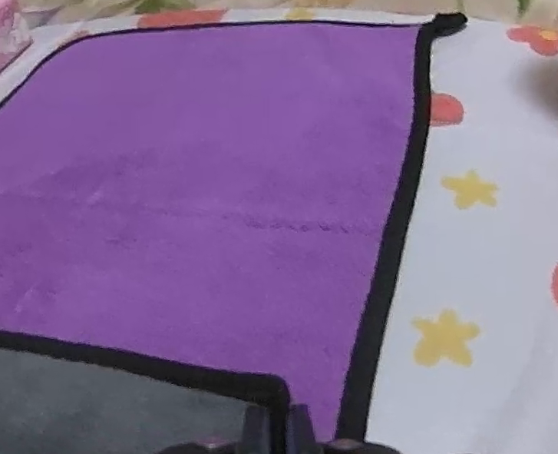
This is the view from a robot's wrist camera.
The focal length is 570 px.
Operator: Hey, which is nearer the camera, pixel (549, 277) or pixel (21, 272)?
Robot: Pixel (549, 277).
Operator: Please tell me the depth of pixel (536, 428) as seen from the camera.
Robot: 164 mm.
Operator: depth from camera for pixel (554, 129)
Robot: 273 mm.
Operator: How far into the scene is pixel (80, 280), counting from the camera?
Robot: 237 mm.
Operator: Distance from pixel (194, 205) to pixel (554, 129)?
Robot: 189 mm.
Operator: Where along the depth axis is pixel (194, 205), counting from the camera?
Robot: 260 mm.
